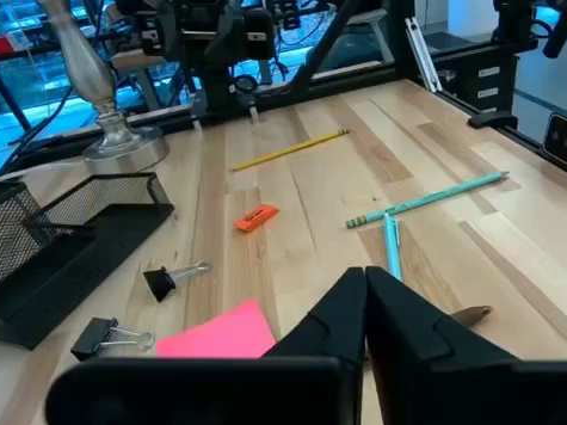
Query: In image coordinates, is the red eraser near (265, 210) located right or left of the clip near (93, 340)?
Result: right
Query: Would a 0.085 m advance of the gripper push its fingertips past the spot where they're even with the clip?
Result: nope
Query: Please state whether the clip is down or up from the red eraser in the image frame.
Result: down
